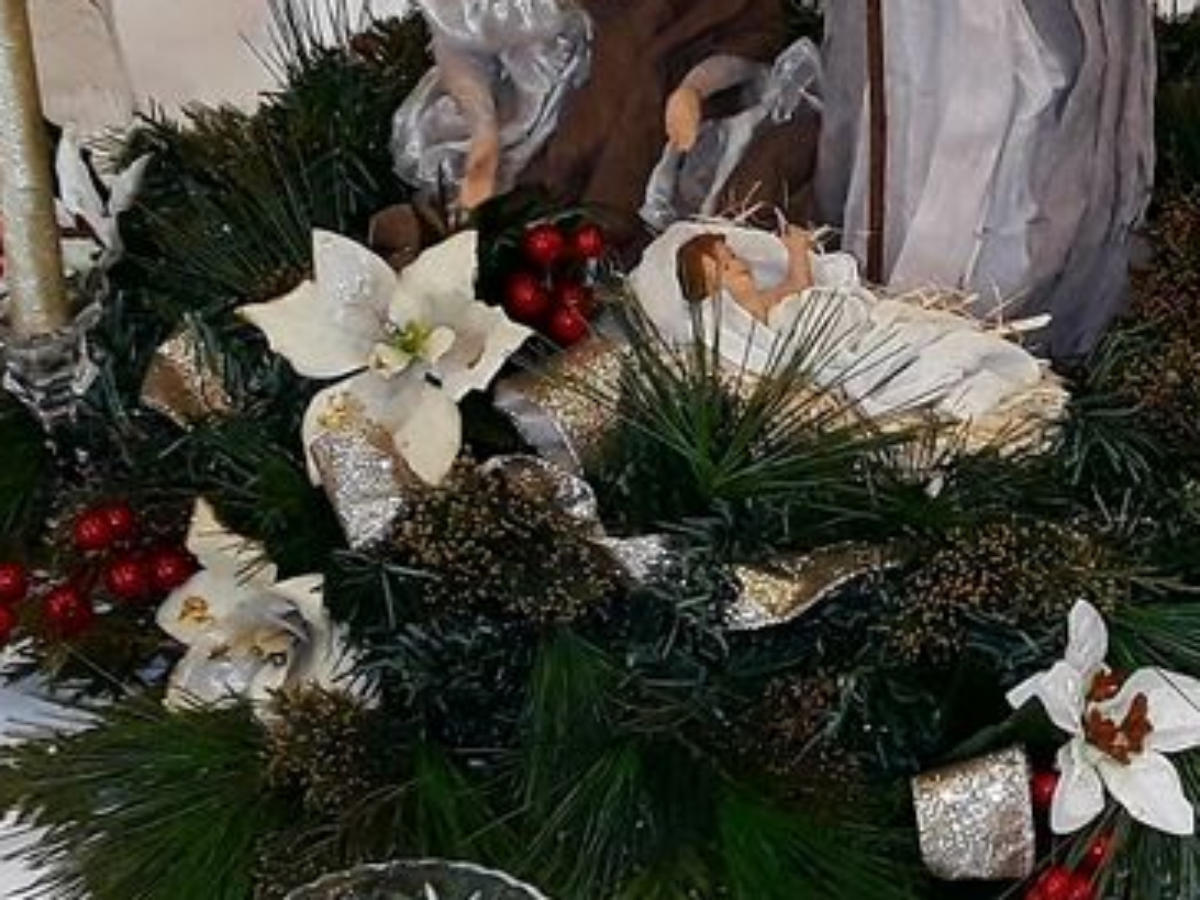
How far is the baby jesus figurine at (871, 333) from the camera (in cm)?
117.4
